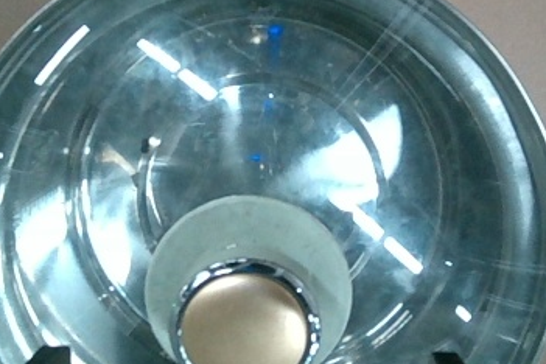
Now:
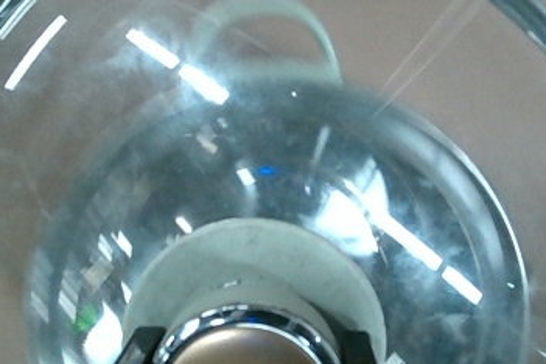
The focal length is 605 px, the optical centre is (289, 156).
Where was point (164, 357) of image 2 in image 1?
moved
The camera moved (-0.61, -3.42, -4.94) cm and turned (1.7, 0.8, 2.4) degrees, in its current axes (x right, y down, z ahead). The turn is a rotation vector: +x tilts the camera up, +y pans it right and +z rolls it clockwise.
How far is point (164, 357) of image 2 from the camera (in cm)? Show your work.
Same point in image 1: it moved, so can't triangulate
Depth: about 13.1 cm
